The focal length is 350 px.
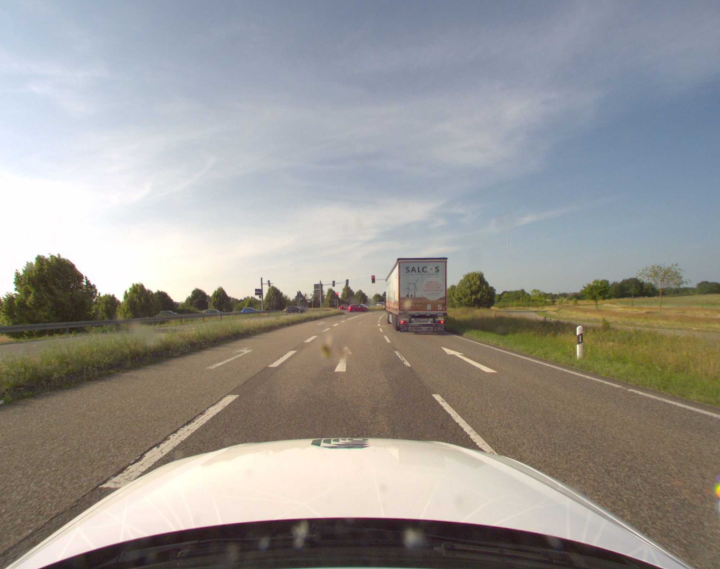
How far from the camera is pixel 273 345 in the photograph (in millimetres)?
13434

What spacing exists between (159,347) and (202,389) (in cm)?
523

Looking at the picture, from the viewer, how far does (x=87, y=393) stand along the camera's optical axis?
582cm

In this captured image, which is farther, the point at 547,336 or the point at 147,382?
the point at 547,336

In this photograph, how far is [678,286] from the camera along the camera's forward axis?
98.5ft

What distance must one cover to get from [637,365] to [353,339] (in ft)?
32.2

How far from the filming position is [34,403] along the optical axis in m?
5.14

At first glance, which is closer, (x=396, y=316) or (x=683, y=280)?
(x=396, y=316)

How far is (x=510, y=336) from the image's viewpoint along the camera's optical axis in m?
16.0

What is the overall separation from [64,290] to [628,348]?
30.8 meters

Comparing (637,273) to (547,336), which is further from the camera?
(637,273)

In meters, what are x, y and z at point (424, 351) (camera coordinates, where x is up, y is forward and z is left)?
(-2.24, 11.77, -2.13)

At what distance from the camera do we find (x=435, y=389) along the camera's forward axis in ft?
20.5

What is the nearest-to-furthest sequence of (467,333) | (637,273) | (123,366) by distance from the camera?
(123,366) → (467,333) → (637,273)

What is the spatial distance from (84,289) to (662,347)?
3141cm

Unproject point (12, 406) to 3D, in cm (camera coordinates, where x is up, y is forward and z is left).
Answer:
(-189, 499, 549)

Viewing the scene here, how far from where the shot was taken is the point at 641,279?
30708mm

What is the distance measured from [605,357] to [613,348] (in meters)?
4.15

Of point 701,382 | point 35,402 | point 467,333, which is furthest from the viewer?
point 467,333

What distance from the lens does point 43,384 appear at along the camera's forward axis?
19.6 ft

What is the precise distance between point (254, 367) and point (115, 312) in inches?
1992

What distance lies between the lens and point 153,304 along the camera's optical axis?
38.6 m

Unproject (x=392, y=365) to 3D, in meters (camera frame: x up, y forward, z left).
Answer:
(-2.07, 8.93, -0.80)
